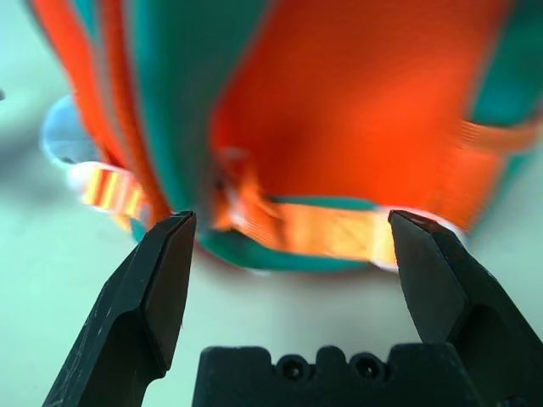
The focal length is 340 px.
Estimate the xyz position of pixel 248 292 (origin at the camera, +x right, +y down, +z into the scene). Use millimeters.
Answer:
(-13, 61, 229)

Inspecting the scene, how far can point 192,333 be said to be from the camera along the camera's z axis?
0.719ft

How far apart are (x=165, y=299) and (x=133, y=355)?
0.053ft

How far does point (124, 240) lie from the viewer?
267 mm

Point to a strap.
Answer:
(314, 230)

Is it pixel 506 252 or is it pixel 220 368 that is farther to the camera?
pixel 506 252

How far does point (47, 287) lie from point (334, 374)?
268mm

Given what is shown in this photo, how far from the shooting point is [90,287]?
0.248 meters

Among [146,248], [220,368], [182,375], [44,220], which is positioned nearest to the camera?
[220,368]

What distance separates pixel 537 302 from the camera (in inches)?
8.07

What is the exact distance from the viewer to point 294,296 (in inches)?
8.76

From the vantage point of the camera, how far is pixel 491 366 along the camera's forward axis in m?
0.074

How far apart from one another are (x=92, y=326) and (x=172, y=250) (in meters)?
0.032

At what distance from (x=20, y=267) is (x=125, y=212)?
0.138m

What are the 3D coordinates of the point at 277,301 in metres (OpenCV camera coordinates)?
(0.008, 0.065, 0.222)

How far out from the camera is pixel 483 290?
0.078 meters

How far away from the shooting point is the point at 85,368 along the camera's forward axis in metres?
0.064
